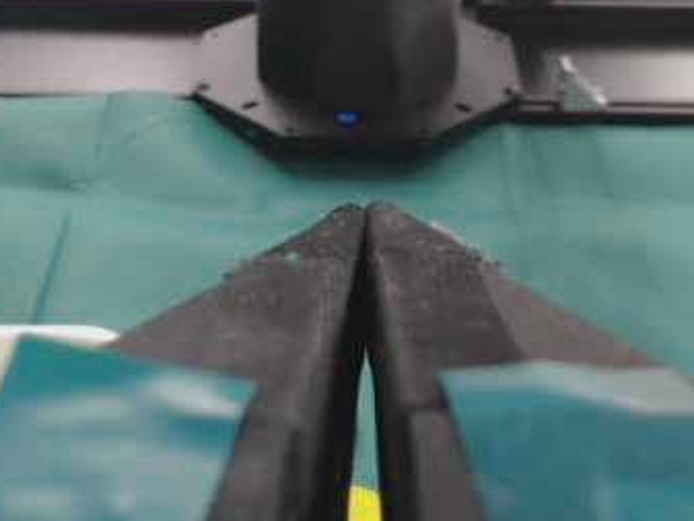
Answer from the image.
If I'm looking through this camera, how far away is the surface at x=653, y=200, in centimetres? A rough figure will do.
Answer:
It's 75 cm away.
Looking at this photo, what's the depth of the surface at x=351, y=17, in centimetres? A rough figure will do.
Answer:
75 cm or so.
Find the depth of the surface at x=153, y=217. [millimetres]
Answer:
Around 722 mm.
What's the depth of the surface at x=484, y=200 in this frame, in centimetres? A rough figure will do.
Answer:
74 cm.
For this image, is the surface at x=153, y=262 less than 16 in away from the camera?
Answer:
nope
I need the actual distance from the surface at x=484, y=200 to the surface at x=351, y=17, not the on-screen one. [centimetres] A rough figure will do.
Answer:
It's about 13 cm.
